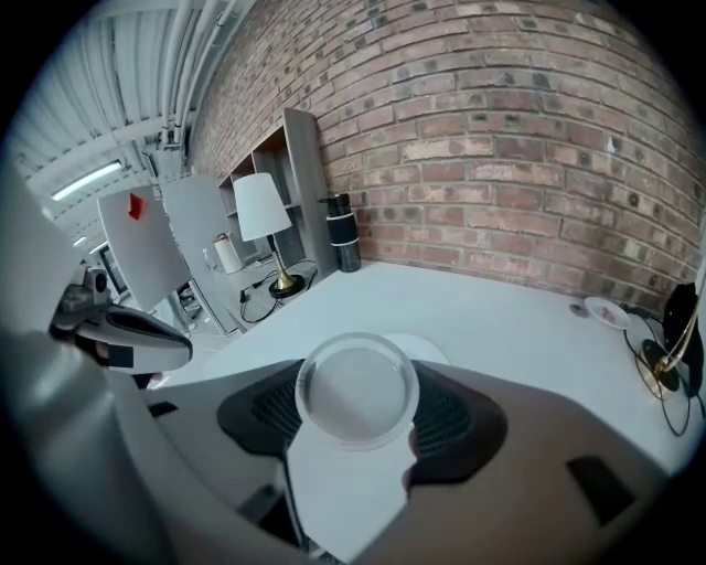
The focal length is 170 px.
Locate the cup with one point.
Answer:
[356,390]

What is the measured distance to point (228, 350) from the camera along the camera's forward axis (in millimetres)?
309

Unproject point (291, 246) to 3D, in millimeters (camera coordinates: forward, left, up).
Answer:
(755, 313, 161)

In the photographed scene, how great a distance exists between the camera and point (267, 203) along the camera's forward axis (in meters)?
0.40

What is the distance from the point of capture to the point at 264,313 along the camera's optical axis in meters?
0.45

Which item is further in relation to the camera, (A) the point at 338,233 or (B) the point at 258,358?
(A) the point at 338,233

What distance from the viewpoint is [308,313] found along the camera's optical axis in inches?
15.49

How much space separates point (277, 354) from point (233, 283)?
613mm

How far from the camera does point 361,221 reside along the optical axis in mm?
563

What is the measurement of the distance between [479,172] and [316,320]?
517mm

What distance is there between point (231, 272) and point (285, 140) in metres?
0.74

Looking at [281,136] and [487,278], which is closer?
[487,278]

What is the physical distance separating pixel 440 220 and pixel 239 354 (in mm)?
588

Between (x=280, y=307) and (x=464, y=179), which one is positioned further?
(x=280, y=307)

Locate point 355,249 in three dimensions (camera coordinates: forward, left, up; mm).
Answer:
(526, 5, 97)

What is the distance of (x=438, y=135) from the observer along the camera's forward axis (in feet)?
0.99

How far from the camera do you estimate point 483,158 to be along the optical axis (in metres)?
0.27

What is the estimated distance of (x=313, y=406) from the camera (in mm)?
77
